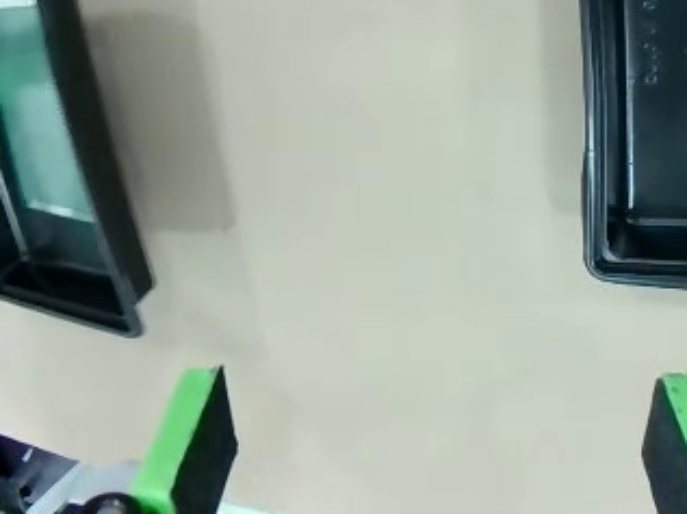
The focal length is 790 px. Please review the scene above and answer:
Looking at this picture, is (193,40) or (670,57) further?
(193,40)

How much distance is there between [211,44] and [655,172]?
0.681 ft

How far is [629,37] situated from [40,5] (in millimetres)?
241

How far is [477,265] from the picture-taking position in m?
0.337

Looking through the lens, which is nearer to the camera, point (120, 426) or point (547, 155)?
point (547, 155)

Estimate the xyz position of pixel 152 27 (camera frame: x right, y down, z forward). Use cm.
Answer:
(-9.6, -11.1, 36.3)

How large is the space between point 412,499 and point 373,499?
0.026 m

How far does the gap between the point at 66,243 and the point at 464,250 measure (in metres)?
0.227

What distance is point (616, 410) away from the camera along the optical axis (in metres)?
0.337

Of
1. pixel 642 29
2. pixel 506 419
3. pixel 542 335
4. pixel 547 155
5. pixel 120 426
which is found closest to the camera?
pixel 642 29

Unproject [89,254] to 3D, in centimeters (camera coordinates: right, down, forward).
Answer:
(-14.1, 0.1, 41.6)

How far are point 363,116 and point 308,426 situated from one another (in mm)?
188

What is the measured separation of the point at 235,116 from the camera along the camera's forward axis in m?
0.361

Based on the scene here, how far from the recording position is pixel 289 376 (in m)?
0.421

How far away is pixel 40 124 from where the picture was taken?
0.374m

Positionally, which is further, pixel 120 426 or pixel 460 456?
pixel 120 426

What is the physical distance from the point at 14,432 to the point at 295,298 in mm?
360

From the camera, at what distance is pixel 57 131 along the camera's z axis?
36.8 centimetres

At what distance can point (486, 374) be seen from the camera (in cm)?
36.0

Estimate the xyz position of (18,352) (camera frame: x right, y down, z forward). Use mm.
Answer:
(-244, 75, 547)

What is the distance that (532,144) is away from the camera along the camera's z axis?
0.301 meters

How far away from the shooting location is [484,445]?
38.1 cm

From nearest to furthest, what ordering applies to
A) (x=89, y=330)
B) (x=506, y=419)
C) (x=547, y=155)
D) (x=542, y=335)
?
(x=547, y=155), (x=542, y=335), (x=506, y=419), (x=89, y=330)
